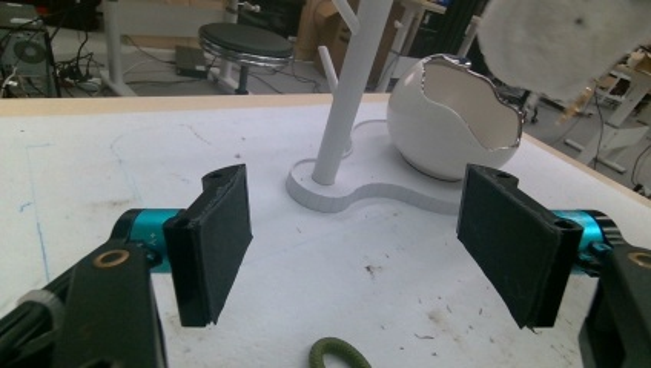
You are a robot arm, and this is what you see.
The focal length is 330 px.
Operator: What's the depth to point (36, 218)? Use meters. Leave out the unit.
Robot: 0.191
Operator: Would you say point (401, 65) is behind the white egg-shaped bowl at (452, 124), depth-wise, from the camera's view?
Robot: Yes
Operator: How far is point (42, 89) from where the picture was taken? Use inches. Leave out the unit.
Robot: 47.9
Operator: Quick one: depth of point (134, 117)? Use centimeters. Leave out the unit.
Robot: 30.8
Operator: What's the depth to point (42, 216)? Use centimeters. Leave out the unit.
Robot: 19.3
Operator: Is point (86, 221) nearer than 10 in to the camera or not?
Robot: Yes
